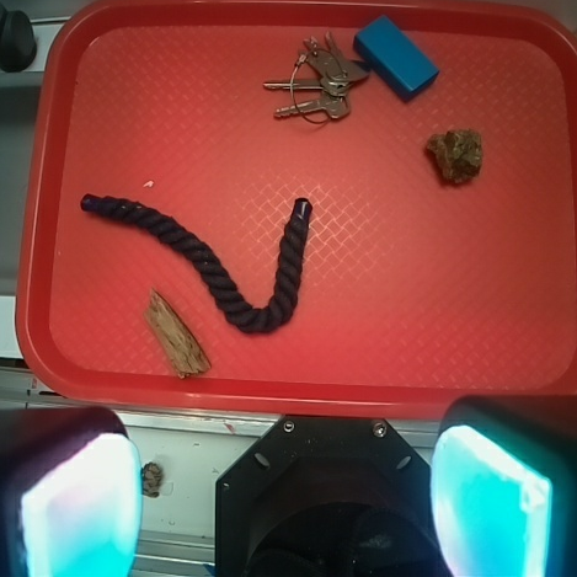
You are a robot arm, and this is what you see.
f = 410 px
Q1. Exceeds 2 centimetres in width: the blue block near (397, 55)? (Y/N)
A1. Y

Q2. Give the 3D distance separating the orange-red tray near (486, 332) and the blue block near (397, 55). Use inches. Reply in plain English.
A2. The blue block near (397, 55) lies at a distance from the orange-red tray near (486, 332) of about 8.3 inches.

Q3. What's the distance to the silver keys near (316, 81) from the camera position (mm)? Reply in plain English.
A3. Along the camera's viewing axis, the silver keys near (316, 81) is 299 millimetres out.

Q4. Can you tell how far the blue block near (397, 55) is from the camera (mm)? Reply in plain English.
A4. The camera sees the blue block near (397, 55) at a depth of 289 millimetres.

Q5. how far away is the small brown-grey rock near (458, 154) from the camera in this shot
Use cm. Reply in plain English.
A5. The small brown-grey rock near (458, 154) lies at roughly 27.0 centimetres from the camera.

